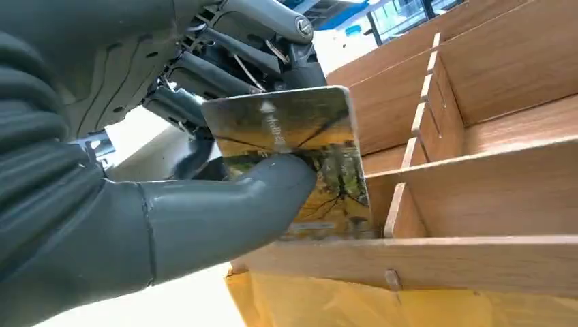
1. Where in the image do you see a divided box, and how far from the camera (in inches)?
(477, 171), 3.5 in
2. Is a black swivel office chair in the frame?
no
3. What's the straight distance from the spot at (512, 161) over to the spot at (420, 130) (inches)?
1.5 in
